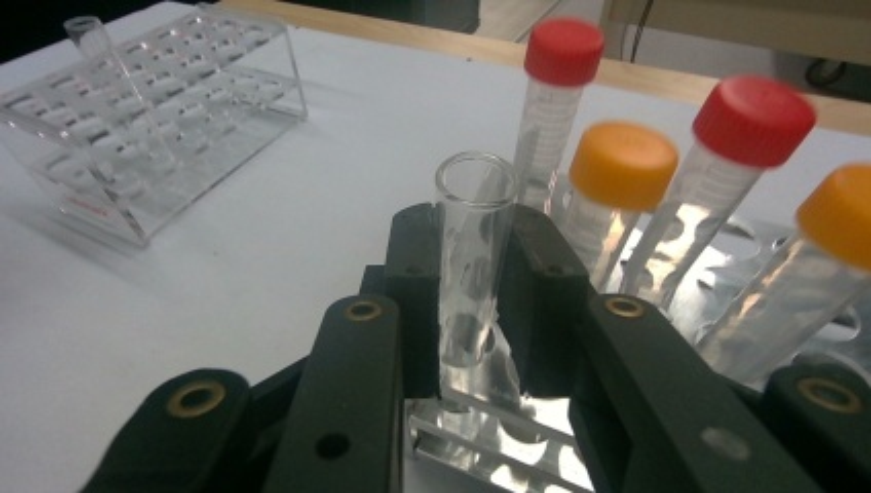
### What's the cap at pixel (754, 122)'s width?
Something like 0.8 in.

### camera to the cap at pixel (754, 122) distance pls
3.6 in or so.

### how far between the cap at pixel (754, 122) and the orange-capped tube at pixel (802, 290)
It comes to 1.5 in.

